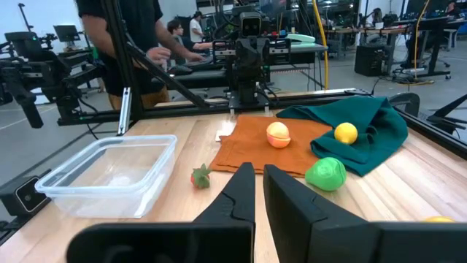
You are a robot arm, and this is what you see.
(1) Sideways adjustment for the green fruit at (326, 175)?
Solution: right 0.130 m
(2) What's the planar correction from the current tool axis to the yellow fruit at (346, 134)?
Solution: right 0.221 m / down 0.112 m
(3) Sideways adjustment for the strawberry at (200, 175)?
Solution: left 0.063 m
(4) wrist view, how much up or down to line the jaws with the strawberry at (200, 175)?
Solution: down 0.147 m
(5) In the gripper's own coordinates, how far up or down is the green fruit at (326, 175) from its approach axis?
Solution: down 0.125 m
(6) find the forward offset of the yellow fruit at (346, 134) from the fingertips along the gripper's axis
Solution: 0.352 m
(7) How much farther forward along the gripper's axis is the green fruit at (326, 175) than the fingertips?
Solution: 0.211 m
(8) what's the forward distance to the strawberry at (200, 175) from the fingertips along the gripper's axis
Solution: 0.249 m
